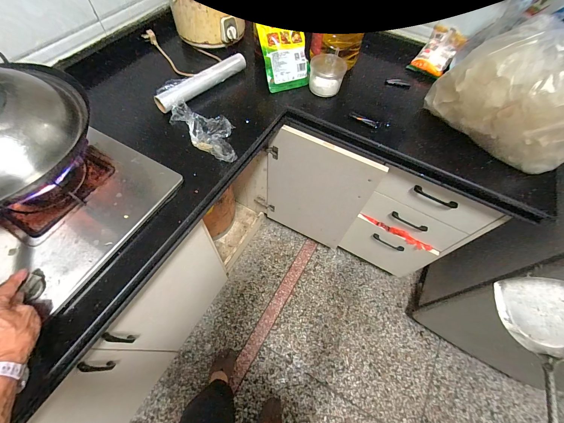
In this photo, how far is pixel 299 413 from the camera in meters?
1.019

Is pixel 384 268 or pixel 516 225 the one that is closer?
pixel 516 225

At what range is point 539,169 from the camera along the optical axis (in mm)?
622

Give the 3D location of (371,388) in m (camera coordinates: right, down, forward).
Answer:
(0.381, 0.755, 1.077)

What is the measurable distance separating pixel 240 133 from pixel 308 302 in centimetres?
90.4

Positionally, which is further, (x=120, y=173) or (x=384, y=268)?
(x=384, y=268)

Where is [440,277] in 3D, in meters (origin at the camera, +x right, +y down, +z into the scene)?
(0.669, 0.276, 1.063)

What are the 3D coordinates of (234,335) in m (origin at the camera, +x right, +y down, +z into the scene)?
(-0.214, 0.566, 1.150)

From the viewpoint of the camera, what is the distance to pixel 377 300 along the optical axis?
4.142 ft

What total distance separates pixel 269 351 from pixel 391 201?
2.710 ft

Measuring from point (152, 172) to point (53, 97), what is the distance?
0.214 m

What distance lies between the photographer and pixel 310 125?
75.8 cm

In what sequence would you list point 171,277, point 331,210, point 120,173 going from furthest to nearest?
point 331,210, point 171,277, point 120,173

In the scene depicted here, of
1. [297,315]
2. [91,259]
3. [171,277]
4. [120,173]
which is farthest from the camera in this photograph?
[297,315]

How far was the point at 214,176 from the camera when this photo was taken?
615 mm

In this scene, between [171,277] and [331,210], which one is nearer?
[171,277]

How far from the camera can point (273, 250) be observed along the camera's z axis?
1361mm

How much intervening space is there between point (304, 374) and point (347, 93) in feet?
3.671

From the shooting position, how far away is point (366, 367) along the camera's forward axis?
1.117 metres

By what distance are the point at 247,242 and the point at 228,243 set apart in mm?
113

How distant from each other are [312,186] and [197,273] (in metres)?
0.516

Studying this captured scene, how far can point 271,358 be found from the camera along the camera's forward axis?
111.0 cm

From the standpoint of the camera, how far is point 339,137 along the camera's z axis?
742 mm
